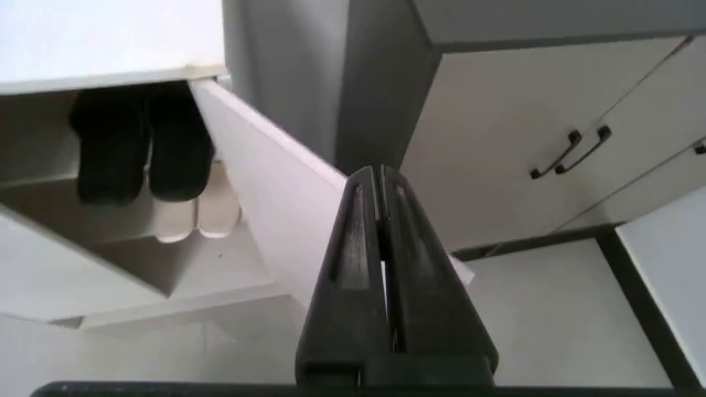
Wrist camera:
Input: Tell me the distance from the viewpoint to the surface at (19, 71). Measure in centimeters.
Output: 29.7 centimetres
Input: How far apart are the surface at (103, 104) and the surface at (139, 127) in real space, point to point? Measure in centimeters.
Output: 5.7 centimetres
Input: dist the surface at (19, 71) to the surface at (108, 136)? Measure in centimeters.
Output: 19.5 centimetres
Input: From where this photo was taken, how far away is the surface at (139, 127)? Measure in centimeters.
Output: 49.5 centimetres
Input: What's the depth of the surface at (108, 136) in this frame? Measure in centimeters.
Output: 48.4 centimetres
